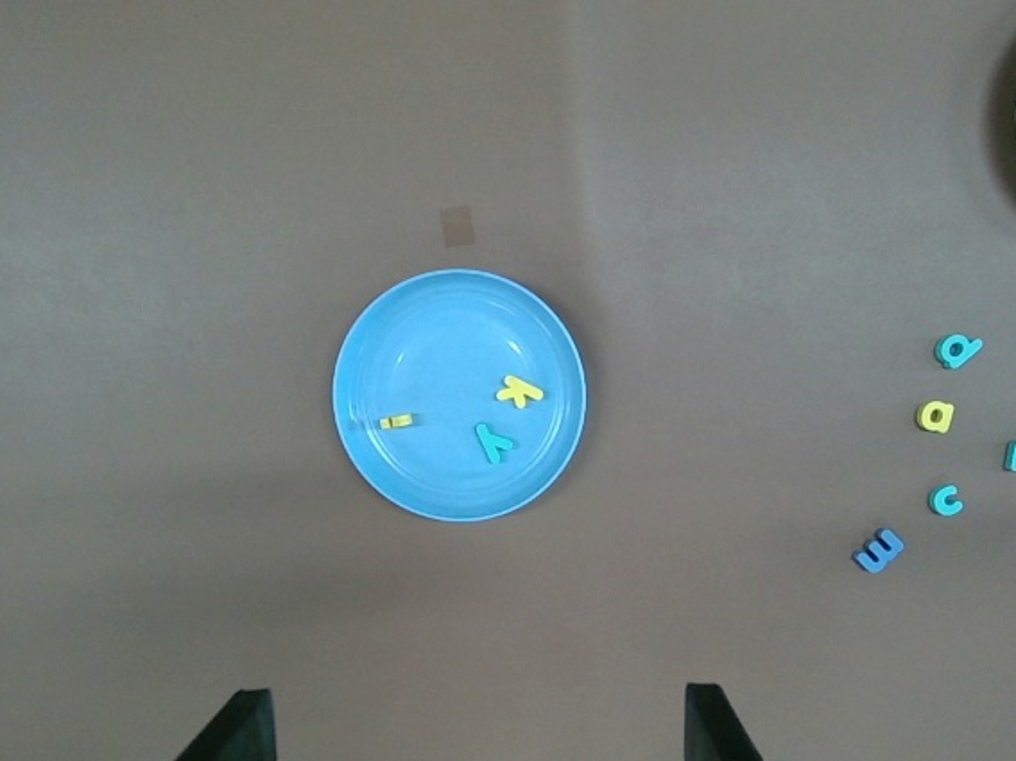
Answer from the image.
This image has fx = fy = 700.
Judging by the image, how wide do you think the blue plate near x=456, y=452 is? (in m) 0.197 m
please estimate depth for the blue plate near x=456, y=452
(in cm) 56.6 cm
